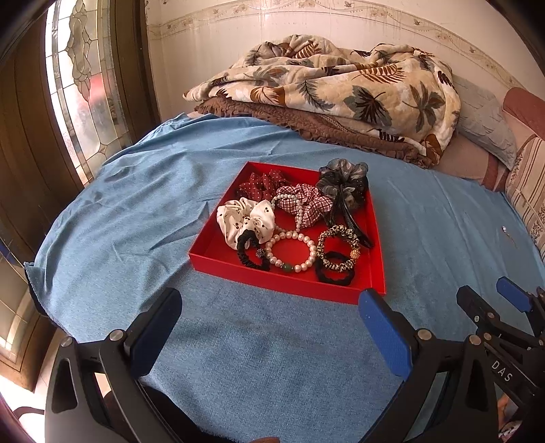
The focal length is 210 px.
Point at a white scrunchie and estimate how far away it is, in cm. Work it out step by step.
Pixel: (237, 216)
Edges: (220, 228), (274, 215)
Span in pixels = sqrt((274 - 220)**2 + (228 - 215)**2) = 56 px
Actual span ~ 7.4 cm
Distance from the camera = focal length * actual span / span in pixels = 210 * 7.4 / 56 = 27.8 cm
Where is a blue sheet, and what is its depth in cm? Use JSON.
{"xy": [252, 362], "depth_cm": 18.1}
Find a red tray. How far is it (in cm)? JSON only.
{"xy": [222, 266], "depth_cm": 23.4}
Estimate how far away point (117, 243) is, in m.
0.279
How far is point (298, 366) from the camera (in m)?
0.178
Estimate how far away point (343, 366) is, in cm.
17.6
